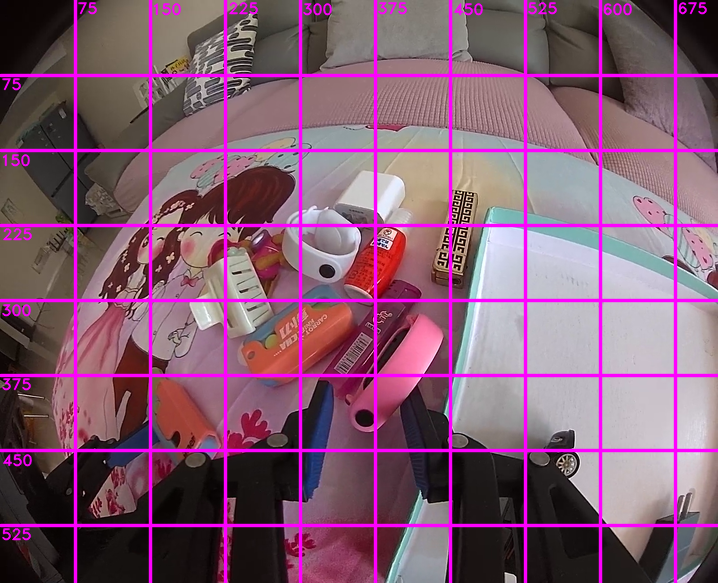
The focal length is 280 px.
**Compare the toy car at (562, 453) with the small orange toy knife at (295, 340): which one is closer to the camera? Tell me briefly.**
Looks like the toy car.

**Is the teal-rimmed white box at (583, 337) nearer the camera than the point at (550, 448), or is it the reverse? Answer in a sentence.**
That's the point at (550, 448).

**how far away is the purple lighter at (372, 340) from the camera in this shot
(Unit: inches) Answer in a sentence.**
It's 6.2 inches away.

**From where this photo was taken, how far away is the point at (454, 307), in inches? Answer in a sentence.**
It's about 6.4 inches away.

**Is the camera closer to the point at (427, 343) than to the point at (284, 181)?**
yes

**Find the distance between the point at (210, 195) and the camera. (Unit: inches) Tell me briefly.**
Close to 11.0 inches.

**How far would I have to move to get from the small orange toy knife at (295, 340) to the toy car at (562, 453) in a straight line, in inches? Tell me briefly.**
roughly 5.8 inches

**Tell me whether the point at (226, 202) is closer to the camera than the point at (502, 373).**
no

